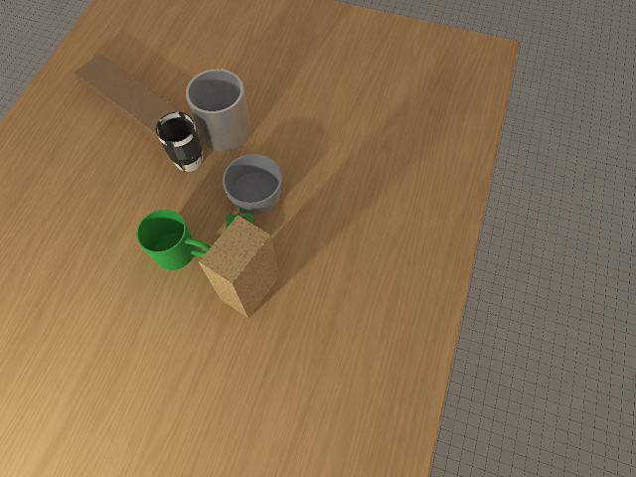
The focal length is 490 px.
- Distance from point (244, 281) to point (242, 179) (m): 0.27
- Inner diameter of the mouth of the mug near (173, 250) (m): 0.07
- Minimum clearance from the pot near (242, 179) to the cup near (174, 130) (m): 0.06
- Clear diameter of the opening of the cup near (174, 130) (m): 0.06
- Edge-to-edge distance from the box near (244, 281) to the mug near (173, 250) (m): 0.04
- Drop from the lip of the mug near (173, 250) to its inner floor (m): 0.07
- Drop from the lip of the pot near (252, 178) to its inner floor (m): 0.04
